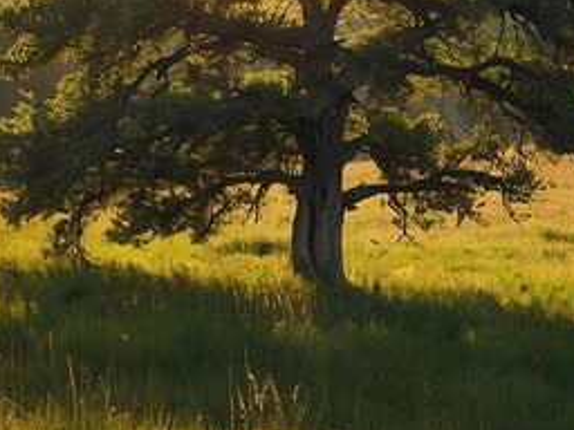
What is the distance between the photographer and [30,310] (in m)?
8.92

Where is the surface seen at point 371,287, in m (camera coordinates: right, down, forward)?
(1.29, 1.10, 13.05)

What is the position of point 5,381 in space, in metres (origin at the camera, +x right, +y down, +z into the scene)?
(-1.86, 1.10, 5.86)

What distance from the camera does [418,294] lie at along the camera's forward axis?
12.3m

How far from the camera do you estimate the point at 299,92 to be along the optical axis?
512 inches

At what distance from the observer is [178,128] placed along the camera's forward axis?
1258cm

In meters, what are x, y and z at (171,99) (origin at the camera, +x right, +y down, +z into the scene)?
(-1.62, -1.64, 12.12)

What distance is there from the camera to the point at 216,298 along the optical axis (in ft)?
32.3

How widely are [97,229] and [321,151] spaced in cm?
1231

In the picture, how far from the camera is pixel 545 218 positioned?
31.1 metres

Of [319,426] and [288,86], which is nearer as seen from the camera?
[319,426]

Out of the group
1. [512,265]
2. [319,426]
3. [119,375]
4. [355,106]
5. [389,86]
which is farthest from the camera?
[512,265]

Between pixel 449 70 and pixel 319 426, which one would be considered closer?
pixel 319 426

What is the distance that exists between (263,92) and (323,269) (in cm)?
300

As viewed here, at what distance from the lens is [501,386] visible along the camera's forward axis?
611 cm

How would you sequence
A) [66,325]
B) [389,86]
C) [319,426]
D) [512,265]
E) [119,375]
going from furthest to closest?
1. [512,265]
2. [389,86]
3. [66,325]
4. [119,375]
5. [319,426]

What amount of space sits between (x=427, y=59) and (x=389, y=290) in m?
3.78

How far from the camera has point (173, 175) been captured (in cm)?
1360

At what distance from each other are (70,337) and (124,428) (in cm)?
302

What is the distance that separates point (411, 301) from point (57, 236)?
18.1 feet

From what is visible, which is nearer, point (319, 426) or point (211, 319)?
point (319, 426)

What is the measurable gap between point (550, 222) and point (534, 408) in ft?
82.1

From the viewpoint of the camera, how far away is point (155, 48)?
1416 cm
